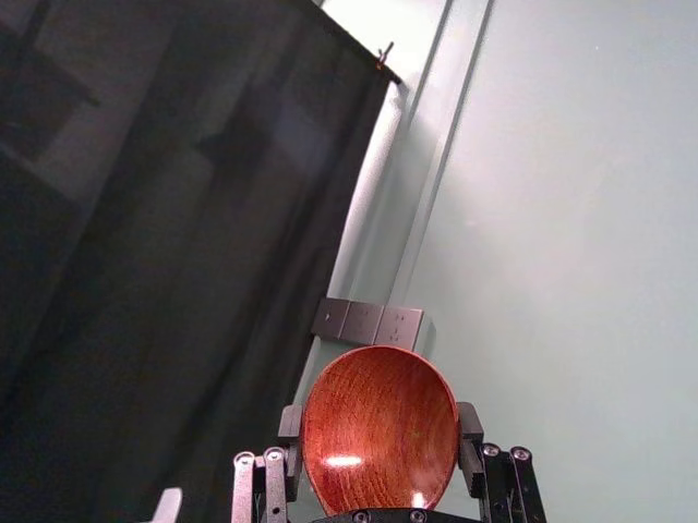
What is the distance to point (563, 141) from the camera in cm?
83.0

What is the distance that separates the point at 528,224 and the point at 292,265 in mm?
483

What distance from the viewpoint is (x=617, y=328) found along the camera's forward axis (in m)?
0.639

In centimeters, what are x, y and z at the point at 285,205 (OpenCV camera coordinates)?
(-14.0, -12.7, 95.6)

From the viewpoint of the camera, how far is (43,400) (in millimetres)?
671

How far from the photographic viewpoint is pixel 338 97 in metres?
1.082

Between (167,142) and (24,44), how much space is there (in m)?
0.247

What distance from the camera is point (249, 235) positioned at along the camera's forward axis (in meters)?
0.895

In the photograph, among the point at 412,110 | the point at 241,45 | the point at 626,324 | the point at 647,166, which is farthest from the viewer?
the point at 412,110

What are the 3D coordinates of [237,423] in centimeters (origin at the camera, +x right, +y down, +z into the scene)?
(-21.8, 31.6, 83.9)

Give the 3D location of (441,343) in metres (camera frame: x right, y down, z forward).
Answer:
(0.170, 0.149, 0.785)

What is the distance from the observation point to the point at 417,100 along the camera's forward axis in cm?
114.4

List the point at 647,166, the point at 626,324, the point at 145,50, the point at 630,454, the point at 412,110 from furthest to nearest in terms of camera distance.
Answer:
the point at 412,110 > the point at 145,50 > the point at 647,166 > the point at 626,324 > the point at 630,454

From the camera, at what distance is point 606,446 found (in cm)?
58.5

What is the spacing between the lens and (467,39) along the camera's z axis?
1110 mm

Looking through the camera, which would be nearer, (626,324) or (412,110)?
(626,324)

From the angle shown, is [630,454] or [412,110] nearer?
[630,454]

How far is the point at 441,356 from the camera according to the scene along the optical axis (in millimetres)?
775

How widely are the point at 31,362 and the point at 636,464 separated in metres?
0.887

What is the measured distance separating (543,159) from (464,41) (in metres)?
0.472

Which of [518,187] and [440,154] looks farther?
[440,154]

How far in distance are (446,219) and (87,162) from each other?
0.678 metres

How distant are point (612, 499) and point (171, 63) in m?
1.008
